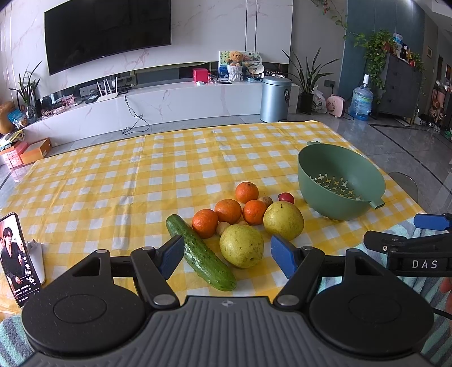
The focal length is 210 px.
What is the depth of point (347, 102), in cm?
232.0
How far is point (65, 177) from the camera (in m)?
0.477
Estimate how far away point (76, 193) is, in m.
0.425
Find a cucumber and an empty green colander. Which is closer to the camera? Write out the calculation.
Cucumber: pixel (200, 253), depth ≈ 28.5 cm
Empty green colander: pixel (340, 185), depth ≈ 46.3 cm
Depths: 28.5 < 46.3
Closer to the camera: cucumber
